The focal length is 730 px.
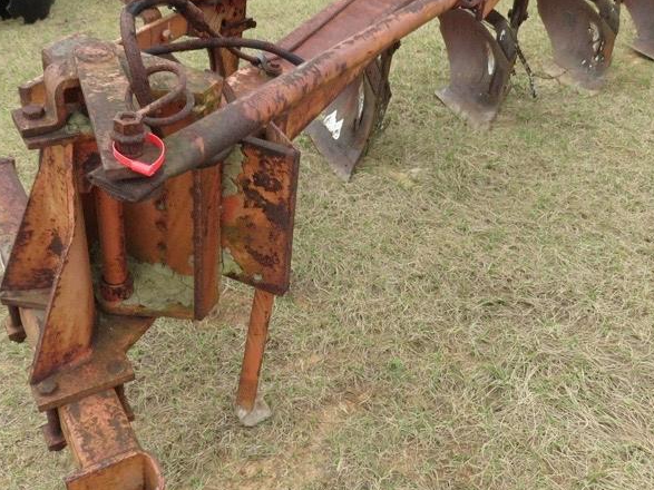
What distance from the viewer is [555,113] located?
434 cm

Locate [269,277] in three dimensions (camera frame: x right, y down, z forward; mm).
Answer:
(-136, 77, 1699)

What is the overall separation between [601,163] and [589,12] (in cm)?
129

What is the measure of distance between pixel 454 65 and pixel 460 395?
259cm

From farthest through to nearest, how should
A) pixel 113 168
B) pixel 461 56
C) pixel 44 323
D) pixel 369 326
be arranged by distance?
pixel 461 56
pixel 369 326
pixel 44 323
pixel 113 168

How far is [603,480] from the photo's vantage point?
7.03ft

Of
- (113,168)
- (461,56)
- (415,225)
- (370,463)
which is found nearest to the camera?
(113,168)

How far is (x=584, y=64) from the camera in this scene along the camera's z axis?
478 centimetres

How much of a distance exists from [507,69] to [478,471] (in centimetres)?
254

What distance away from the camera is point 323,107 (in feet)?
6.68

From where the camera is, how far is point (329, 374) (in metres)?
2.49

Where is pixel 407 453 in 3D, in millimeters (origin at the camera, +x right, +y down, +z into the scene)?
(243, 635, 2211)

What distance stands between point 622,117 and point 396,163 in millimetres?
1516

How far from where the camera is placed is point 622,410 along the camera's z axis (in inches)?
94.0

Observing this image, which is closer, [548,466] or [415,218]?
[548,466]

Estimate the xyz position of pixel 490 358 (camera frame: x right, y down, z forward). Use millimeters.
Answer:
(577, 399, 2578)

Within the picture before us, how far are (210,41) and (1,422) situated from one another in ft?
4.43

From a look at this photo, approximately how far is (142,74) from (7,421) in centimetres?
139

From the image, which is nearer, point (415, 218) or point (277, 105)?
point (277, 105)

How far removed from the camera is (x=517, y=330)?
2710 millimetres

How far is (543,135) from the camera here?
13.4 feet

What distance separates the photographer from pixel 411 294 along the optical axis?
2.86 meters

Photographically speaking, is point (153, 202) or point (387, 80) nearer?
point (153, 202)
